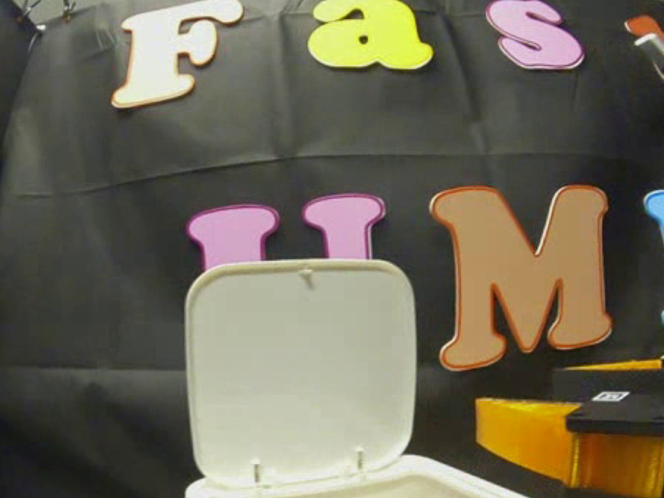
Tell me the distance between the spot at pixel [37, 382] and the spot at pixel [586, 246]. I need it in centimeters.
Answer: 95.7 cm
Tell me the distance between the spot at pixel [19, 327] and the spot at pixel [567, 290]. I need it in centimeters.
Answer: 92.4 cm
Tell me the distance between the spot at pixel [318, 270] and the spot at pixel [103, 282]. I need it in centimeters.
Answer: 50.3 cm
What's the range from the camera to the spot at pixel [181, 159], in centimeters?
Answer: 75.3 cm
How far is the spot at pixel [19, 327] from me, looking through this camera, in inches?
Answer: 26.0 in
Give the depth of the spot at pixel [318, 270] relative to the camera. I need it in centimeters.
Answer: 36.1 cm
